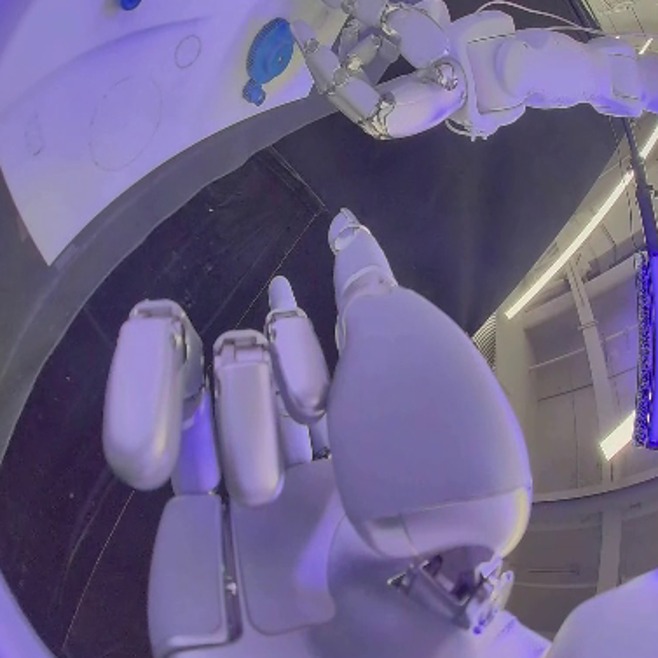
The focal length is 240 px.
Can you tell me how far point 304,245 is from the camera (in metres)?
0.915

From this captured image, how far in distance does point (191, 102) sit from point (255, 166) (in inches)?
30.77

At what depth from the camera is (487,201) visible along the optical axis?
2.428 feet

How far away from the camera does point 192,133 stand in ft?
0.603

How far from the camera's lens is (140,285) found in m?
0.591

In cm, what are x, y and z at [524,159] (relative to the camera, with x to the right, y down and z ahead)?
(71.1, -50.0, 58.6)

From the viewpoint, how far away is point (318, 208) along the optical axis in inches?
38.19

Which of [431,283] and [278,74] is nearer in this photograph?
[278,74]

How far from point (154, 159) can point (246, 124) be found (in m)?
0.144

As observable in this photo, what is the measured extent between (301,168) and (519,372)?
253.3 centimetres

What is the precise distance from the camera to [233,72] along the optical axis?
166 mm

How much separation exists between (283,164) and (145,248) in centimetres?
59.8

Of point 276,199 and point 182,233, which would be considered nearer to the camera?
point 182,233

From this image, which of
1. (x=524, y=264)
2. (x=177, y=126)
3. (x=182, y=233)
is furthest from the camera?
(x=524, y=264)

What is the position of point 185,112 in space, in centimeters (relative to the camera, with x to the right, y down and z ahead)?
(-13.4, -15.3, 15.7)

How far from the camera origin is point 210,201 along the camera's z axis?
0.722 metres

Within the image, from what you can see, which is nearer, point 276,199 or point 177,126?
point 177,126

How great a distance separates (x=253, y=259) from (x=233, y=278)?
9.5 cm

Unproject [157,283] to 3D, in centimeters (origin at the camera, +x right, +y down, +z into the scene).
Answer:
(-53.1, -10.5, 62.1)

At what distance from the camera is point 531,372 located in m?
2.145

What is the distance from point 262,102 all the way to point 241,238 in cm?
61.7

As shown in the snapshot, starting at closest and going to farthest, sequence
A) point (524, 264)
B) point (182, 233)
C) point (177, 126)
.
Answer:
point (177, 126), point (182, 233), point (524, 264)

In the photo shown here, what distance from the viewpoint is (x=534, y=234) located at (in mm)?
732
